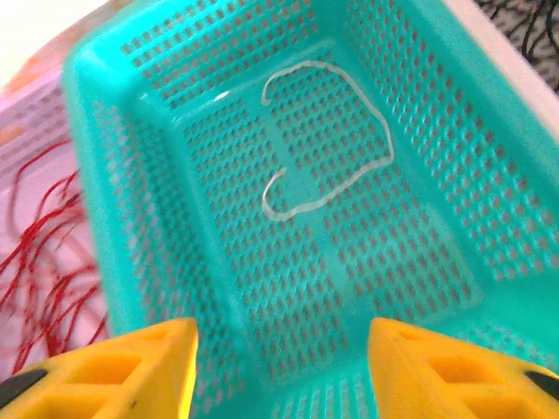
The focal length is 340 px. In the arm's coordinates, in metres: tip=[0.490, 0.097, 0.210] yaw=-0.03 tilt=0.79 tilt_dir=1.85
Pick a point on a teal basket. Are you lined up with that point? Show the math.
Teal basket: pixel (439, 242)
Going straight down, the gripper lands at: (353, 317)
Error right in the picture ≈ 0.068 m
Error up in the picture ≈ 0.055 m
Picture right, in the arm's axes = (cos(yaw), sin(yaw)) = (cos(-0.03), sin(-0.03)) = (1.000, -0.030)
Picture up, in the arm's axes = (-sin(yaw), cos(yaw)) = (0.030, 1.000)
Move = error right × picture right + error up × picture up = 0.068 × (1.000, -0.030) + 0.055 × (0.030, 1.000) = (0.070, 0.053) m
Target = tip + move = (0.490, 0.097) + (0.070, 0.053) = (0.560, 0.150) m
Distance to move = √(0.070² + 0.053²) = 0.088 m
Lined up (within 0.02 m)? 0.088 ≥ 0.02, so no
